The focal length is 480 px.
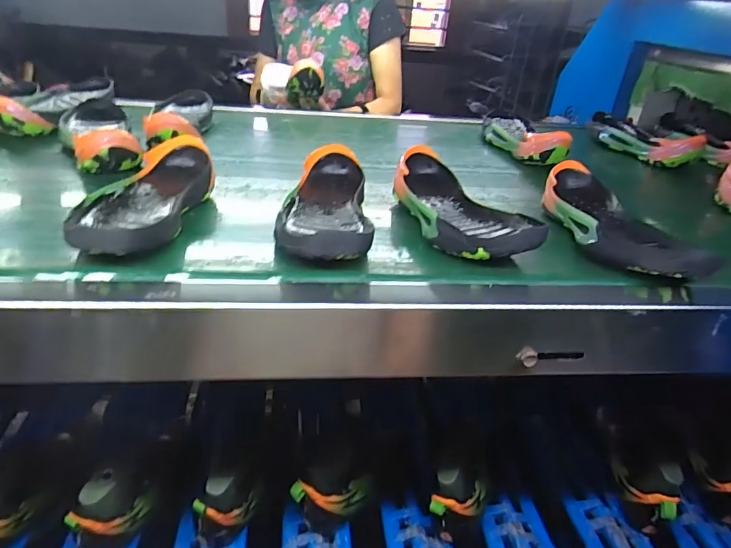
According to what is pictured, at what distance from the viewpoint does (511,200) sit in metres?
0.673

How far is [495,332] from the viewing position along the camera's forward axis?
0.797 meters

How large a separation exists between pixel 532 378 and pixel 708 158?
595mm

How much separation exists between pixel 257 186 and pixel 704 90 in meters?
0.979

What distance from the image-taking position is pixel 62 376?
865 mm

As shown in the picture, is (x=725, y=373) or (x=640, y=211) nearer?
(x=725, y=373)

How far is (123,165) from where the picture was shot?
61.2 cm

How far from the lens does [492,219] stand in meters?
0.547

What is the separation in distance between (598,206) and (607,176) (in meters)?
0.442

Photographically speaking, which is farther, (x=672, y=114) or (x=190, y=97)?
(x=672, y=114)

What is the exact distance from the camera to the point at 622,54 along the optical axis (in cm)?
118.3

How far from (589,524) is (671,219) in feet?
1.733

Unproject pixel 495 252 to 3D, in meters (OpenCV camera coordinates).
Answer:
(0.123, -0.021, 0.459)

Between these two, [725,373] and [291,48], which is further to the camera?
[291,48]

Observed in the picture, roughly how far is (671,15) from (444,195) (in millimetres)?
823

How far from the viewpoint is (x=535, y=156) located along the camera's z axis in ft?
2.658

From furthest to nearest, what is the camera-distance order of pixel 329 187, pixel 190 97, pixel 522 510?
pixel 190 97 → pixel 522 510 → pixel 329 187

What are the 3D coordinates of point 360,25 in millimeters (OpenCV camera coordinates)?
(-14, -692, 1341)

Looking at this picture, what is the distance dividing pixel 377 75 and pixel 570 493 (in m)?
1.181

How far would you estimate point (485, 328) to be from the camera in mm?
789

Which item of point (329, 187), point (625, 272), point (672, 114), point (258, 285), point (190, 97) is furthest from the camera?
point (672, 114)

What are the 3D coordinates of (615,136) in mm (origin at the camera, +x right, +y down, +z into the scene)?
(502, -277, 978)

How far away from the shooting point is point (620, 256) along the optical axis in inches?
19.03
